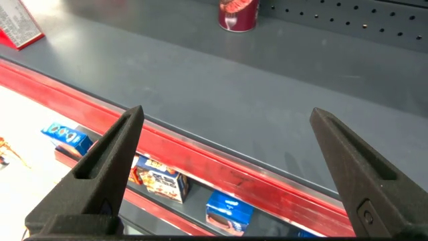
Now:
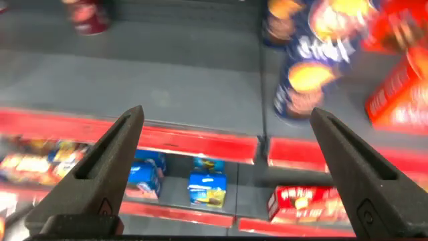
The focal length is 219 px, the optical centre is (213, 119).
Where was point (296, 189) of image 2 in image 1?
out of view
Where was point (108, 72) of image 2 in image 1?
[261, 90]
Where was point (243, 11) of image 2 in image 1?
out of view
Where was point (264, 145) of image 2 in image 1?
out of view
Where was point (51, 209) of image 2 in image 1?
on the gripper
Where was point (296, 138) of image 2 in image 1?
out of view
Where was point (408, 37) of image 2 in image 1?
out of view
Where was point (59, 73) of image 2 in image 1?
[201, 79]
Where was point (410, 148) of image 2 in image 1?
out of view
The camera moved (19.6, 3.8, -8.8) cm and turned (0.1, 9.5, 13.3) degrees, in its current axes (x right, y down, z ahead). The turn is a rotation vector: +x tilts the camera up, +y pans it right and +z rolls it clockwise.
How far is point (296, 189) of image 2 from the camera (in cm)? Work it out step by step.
Match in image 1: out of view, so can't triangulate
Depth ≈ 59.7 cm
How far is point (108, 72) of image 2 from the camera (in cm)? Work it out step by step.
Match in image 1: (261, 90)
Lens distortion: small
Without the rotation = (261, 90) rotated by (-0.1, -9.5, -13.3) degrees = (217, 85)
Shift in x = 217 − 108 = 109 px
Pixels from centre = 217 − 213 = 4 px
Depth = (focal length × move right − pixels from centre × move ahead) / shift = (219 × 19.6 − 4 × (-8.8)) / 109 = (4292.4 − (-35.2)) / 109 = 4327.6 / 109 = 39.7 cm
